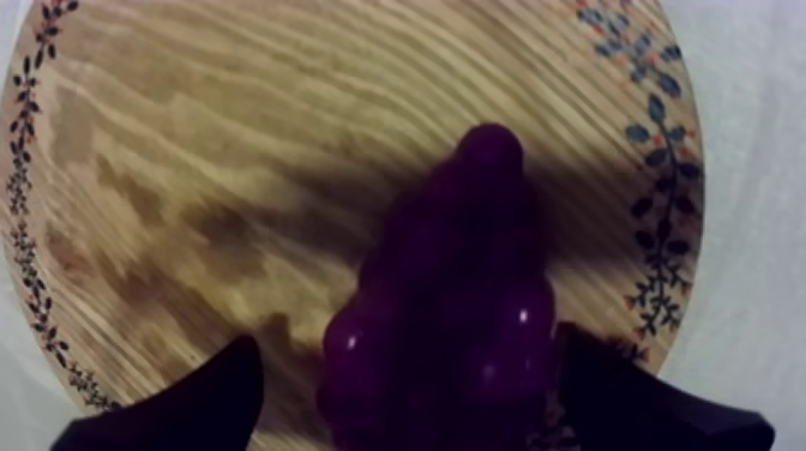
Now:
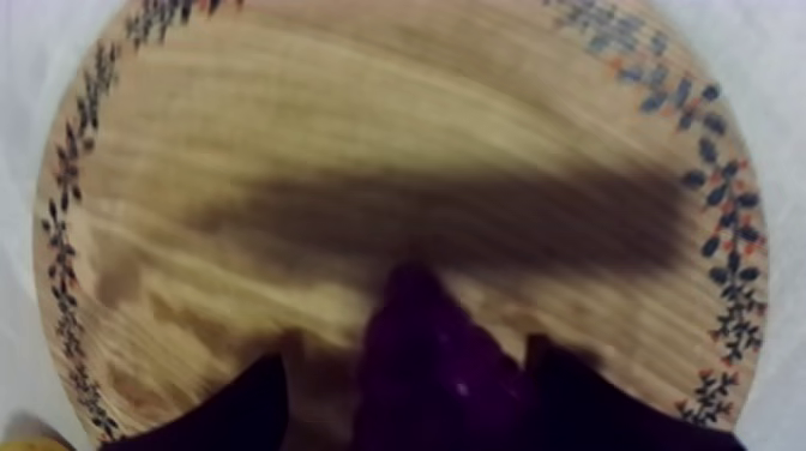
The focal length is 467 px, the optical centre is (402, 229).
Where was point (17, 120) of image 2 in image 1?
out of view
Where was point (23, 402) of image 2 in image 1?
out of view
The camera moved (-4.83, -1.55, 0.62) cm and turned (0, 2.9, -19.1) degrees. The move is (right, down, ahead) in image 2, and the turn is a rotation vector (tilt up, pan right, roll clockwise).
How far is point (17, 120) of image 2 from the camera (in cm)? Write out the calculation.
In image 1: out of view, so can't triangulate
Estimated depth ≈ 17.9 cm
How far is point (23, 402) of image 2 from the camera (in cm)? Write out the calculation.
In image 1: out of view, so can't triangulate
Estimated depth ≈ 23.0 cm
